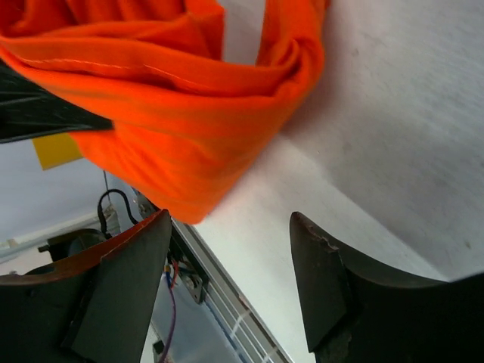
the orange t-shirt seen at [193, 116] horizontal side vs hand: left
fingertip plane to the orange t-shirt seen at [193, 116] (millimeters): 7
